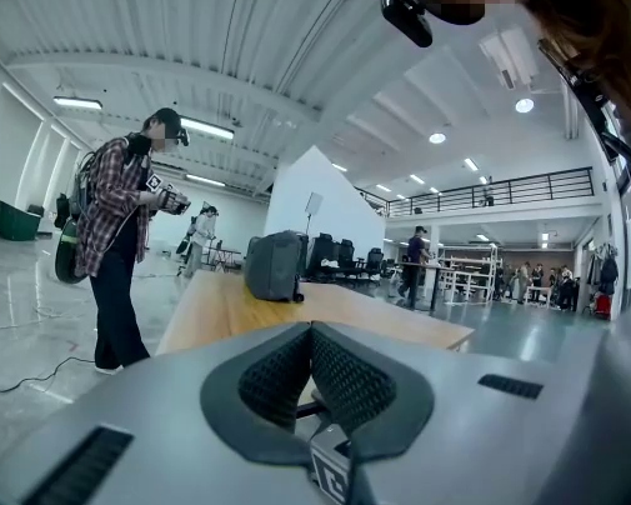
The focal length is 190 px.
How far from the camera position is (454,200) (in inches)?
183.58

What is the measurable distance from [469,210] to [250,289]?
605.8 centimetres

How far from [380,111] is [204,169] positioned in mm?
4382

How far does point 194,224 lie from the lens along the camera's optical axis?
3.278 m

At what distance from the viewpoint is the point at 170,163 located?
3.786 m

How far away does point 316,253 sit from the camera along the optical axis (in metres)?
4.004

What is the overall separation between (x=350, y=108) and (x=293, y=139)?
1.425 meters

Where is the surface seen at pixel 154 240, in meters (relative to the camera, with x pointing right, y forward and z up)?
(-4.403, 4.217, 0.222)

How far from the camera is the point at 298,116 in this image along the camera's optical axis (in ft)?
7.144

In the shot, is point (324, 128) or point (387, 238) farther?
point (387, 238)

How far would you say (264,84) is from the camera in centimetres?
178.4

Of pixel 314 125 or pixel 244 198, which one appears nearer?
pixel 314 125

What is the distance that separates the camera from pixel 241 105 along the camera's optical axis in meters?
2.167

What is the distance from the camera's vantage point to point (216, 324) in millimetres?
435

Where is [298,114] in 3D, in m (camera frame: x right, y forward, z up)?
(-0.227, 2.127, 1.840)

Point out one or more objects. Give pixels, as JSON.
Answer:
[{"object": "plaid shirt", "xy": [103, 211]}]

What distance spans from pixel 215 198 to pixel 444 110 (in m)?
5.372

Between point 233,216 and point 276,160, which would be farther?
point 233,216
